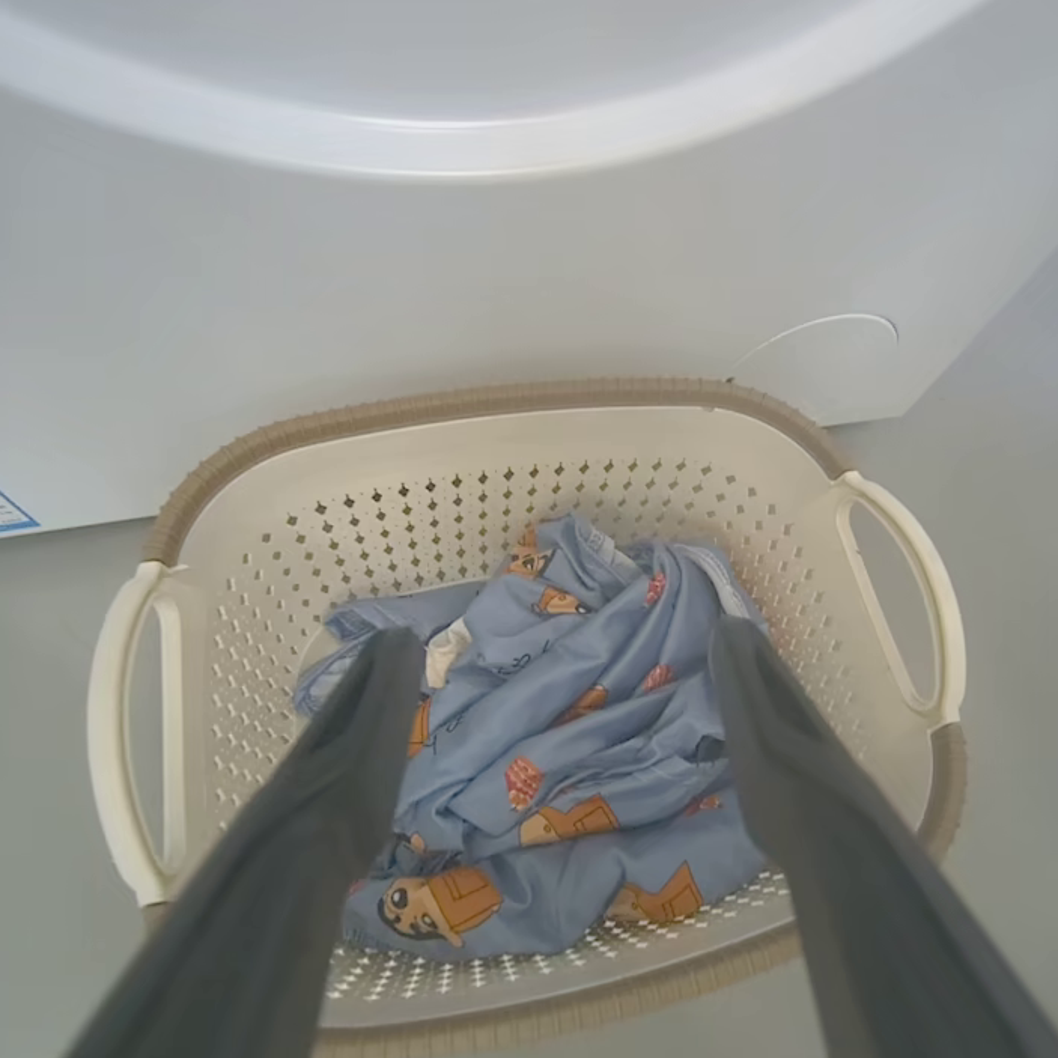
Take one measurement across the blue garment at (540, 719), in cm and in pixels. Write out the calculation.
Physical size: about 16.4 cm
Edge pixels: (506, 568), (587, 927)
Apparent size = sqrt((587 - 506)^2 + (927 - 568)^2) = 368 px
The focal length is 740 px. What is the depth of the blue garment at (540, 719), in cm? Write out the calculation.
Depth = focal length * physical size / apparent size = 740 * 16.4 / 368 = 33.0 cm
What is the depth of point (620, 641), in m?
0.35
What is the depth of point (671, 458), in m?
0.37
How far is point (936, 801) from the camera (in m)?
0.27
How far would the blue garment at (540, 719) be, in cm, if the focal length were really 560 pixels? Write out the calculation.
Depth = focal length * physical size / apparent size = 560 * 16.4 / 368 = 25.0 cm
